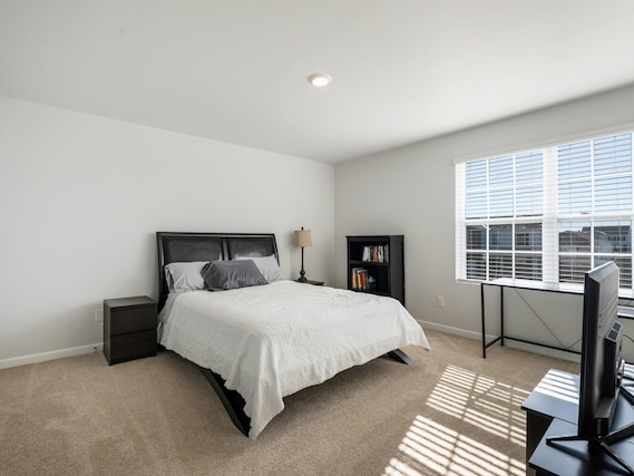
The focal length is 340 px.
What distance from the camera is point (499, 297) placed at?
3.79 meters

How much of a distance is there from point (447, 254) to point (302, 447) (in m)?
3.02

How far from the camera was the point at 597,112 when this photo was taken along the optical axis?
3.14 metres

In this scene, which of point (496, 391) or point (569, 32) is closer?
point (569, 32)

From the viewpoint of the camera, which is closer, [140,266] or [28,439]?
[28,439]

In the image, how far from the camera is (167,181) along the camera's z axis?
3.88 m

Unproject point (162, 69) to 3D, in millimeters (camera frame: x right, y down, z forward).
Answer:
(-1174, -1272, 2521)

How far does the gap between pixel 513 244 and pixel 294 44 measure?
3100 millimetres

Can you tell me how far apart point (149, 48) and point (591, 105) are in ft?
12.3

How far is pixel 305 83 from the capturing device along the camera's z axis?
2786 millimetres

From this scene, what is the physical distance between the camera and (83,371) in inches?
114

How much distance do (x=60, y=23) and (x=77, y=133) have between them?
5.24ft

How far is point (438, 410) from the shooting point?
2325 mm

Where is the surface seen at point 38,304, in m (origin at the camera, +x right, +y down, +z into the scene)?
(-2.62, 0.63, 3.09)

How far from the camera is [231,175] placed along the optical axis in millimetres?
4451

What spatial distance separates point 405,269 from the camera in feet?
15.2

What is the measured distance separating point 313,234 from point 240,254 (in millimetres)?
1472

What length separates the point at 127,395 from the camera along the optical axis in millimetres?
2474

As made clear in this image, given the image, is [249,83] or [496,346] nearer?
[249,83]

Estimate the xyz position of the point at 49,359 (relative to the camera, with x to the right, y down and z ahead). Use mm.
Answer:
(-2543, 1155, 3126)

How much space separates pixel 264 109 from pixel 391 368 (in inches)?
107

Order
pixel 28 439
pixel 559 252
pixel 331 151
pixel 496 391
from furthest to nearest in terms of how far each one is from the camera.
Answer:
pixel 331 151 → pixel 559 252 → pixel 496 391 → pixel 28 439

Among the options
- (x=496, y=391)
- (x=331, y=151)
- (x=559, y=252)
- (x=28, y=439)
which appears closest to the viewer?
(x=28, y=439)
